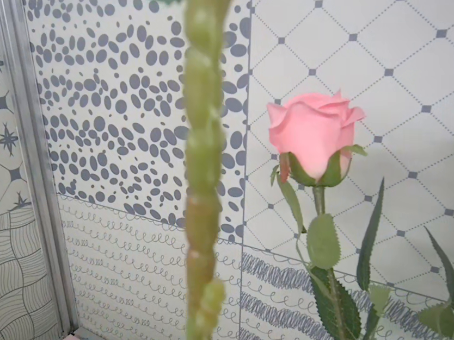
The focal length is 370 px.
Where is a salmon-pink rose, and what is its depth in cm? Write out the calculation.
Position in the image: (313, 122)
Opposite edges: (285, 102), (341, 148)
Size in the image = √((341 − 285)² + (148 − 102)²) = 72 px
Real size ≈ 4.4 cm
Distance = focal length × real size / size in the image = 370 × 4.4 / 72 = 22.6 cm
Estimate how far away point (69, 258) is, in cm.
71.7
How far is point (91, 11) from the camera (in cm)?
49.2
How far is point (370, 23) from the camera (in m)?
0.323
